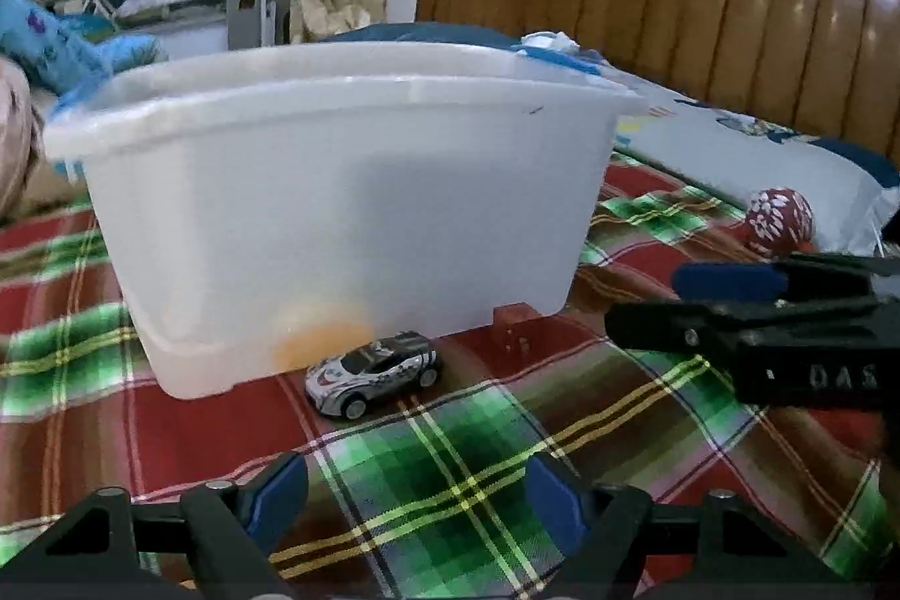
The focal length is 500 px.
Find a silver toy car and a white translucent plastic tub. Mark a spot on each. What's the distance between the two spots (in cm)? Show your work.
Silver toy car: pixel (373, 373), depth ≈ 19.8 cm
White translucent plastic tub: pixel (343, 197), depth ≈ 17.9 cm
Gap across the image ≈ 6.7 cm
Depth gap = 19.8 − 17.9 = 1.9 cm
Total distance = √(gap across the image² + depth gap²) = √(6.7² + 1.9²) = 7.0 cm
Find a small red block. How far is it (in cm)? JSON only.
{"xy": [512, 320], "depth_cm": 23.8}
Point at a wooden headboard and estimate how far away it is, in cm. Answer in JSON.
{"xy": [714, 10], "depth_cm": 62.6}
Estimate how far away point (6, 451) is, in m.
0.168
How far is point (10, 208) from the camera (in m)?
0.384
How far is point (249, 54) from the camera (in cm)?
25.4
